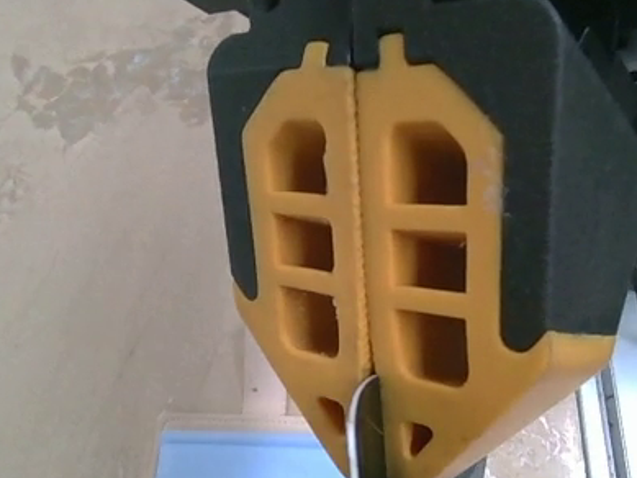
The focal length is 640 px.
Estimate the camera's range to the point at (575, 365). About 8.0 centimeters.
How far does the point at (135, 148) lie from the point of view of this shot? About 44.6 centimeters.
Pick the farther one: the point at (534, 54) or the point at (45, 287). The point at (45, 287).
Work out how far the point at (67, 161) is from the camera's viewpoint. About 44.3 centimeters.
